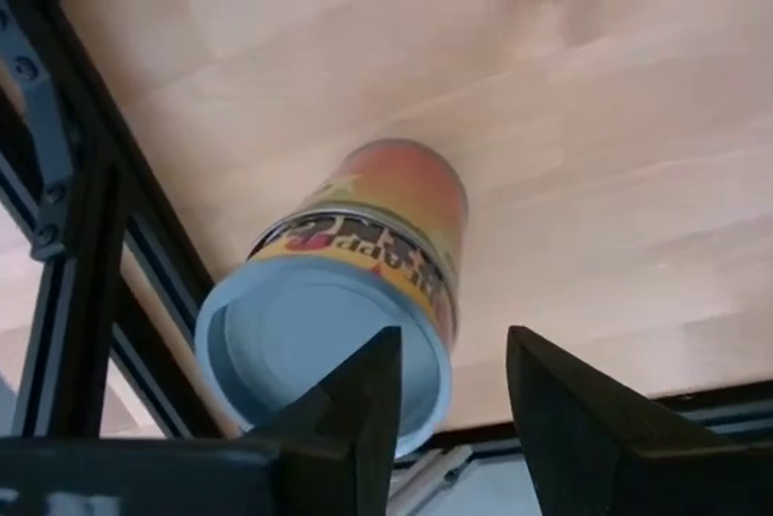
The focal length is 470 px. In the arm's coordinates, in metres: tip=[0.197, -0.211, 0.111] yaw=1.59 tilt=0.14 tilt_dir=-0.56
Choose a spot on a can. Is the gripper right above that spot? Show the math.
Can: at (349, 273)
Spot straight below the gripper: (451, 315)
Error right in the image ≈ -0.025 m
Error up in the image ≈ 0.013 m
Image right, in the arm's axes = (cos(yaw), sin(yaw)) = (cos(1.59), sin(1.59)) = (-0.019, 1.000)
Image up, in the arm's axes = (-sin(yaw), cos(yaw)) = (-1.000, -0.019)
Move = error right × image right + error up × image up = -0.025 × (-0.019, 1.000) + 0.013 × (-1.000, -0.019) = (-0.013, -0.025) m
Target = tip + move = (0.197, -0.211) + (-0.013, -0.025) = (0.184, -0.236) m
Length of the move = √((-0.013)² + (-0.025)²) = 0.028 m
Lined up (within 0.02 m)? 0.028 ≥ 0.02, so no
